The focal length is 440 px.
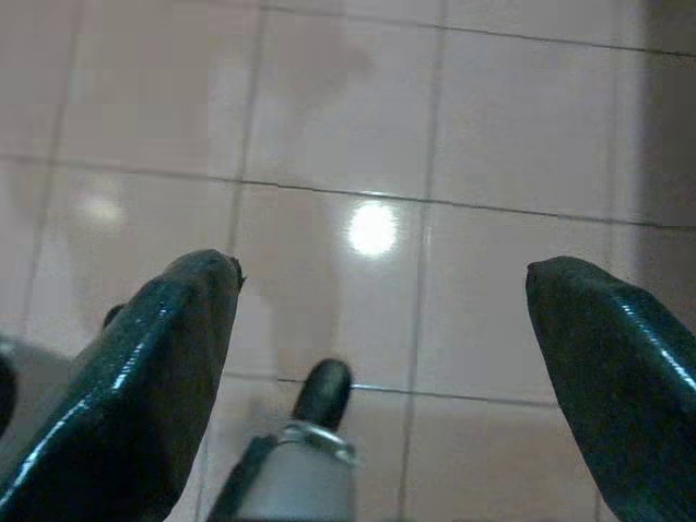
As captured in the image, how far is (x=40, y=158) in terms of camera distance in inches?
26.52

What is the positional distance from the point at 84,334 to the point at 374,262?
0.439 meters

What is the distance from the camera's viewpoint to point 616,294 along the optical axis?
0.225 feet

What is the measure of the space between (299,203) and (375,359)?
0.259 meters

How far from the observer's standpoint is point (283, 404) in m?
0.649

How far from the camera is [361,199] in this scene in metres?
0.681

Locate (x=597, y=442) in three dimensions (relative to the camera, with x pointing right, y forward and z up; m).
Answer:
(0.044, 0.080, -0.032)

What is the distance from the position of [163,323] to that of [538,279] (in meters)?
0.077

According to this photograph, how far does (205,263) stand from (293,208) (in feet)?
1.956

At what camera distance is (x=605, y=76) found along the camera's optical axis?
73.3 cm

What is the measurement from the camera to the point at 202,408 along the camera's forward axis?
81mm

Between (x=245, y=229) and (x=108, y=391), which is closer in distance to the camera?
(x=108, y=391)

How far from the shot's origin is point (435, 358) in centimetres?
66.2

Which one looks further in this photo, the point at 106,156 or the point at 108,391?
the point at 106,156

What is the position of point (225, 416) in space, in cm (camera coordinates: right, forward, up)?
(-17.7, 64.8, -22.5)

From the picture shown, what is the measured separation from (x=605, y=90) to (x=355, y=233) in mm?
479

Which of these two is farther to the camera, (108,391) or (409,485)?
(409,485)

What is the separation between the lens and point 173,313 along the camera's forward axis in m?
0.068

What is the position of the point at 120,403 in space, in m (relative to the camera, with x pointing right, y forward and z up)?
(-0.029, 0.057, -0.018)

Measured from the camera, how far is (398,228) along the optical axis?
26.69 inches

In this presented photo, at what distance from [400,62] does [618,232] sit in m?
0.433
